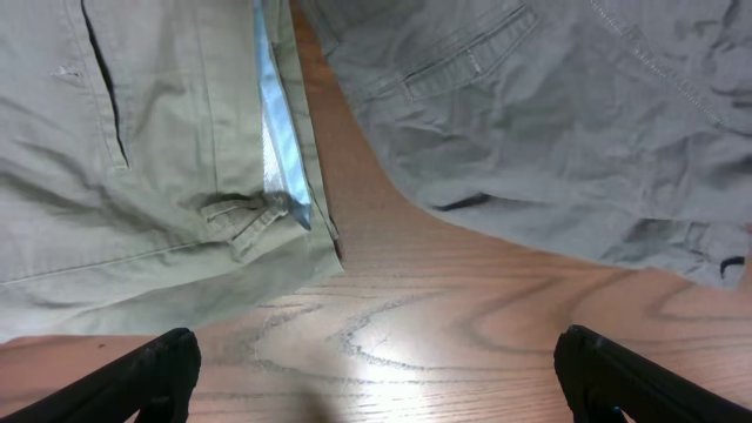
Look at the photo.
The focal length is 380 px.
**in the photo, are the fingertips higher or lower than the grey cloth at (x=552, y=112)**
lower

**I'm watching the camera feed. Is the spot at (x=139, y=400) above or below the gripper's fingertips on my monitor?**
below

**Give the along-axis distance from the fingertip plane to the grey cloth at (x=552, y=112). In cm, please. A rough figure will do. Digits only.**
28

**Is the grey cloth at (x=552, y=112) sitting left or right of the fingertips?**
right

